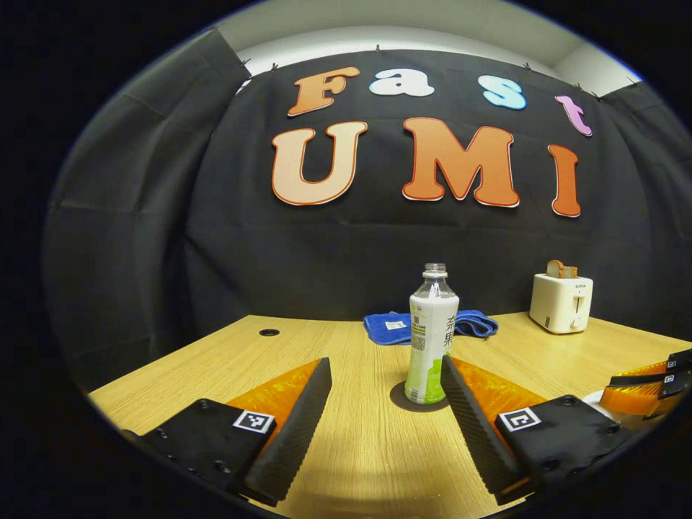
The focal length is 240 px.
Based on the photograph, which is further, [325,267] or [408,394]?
[325,267]

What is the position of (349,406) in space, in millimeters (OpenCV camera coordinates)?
(-5, 207, 232)

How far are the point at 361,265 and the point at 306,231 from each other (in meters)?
0.179

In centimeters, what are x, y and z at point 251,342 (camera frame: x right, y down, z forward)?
(-21.4, 20.2, 45.0)

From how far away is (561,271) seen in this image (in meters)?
0.408

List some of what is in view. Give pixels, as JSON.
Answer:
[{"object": "bench", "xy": [369, 461]}]

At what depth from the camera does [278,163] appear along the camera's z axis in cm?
62.3

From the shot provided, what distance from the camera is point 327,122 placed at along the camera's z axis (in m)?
0.608

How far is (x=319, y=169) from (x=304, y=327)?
48.3 cm

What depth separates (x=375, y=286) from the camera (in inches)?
23.83

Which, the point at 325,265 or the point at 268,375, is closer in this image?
the point at 268,375

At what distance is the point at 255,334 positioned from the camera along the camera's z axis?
49.6 centimetres

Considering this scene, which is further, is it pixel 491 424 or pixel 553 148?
pixel 553 148

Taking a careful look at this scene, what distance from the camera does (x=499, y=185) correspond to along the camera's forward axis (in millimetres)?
503

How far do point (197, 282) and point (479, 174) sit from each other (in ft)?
3.055

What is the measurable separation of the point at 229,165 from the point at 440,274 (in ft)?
2.490

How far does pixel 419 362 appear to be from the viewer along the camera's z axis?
0.226 m

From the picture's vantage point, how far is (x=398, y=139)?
55.4cm
